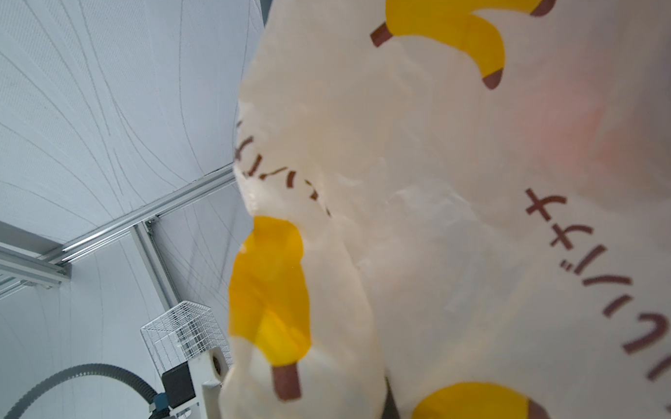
Q: Depth reading at the spot at pixel 155,293? (in cm) Round it.
A: The camera is 78 cm from the spot at pixel 155,293.
Q: I'm trying to tell which is farther from the camera, the spot at pixel 202,185 or the spot at pixel 104,61.
A: The spot at pixel 202,185, it's more distant.
Q: Quick one: depth of the spot at pixel 313,408? (in cm) Round it.
A: Looks like 8 cm.
Q: Report the depth value at the spot at pixel 103,158. (in cm) Round it.
A: Somewhere near 65 cm.
Q: Compare the depth of the spot at pixel 119,144 and the spot at pixel 348,399. Which is farther?
A: The spot at pixel 119,144 sits farther back.
Q: Judging from the image, how far is the spot at pixel 104,61 from the spot at pixel 348,399? (in cm) Round it.
A: roughly 61 cm
